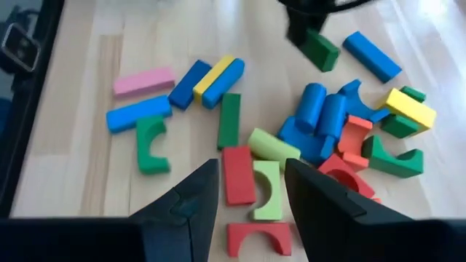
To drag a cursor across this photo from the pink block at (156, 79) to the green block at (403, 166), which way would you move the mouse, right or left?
Right

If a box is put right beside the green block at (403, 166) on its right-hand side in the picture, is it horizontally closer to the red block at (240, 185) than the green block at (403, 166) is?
No

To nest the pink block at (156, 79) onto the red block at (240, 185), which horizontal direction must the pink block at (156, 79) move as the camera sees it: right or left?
Right

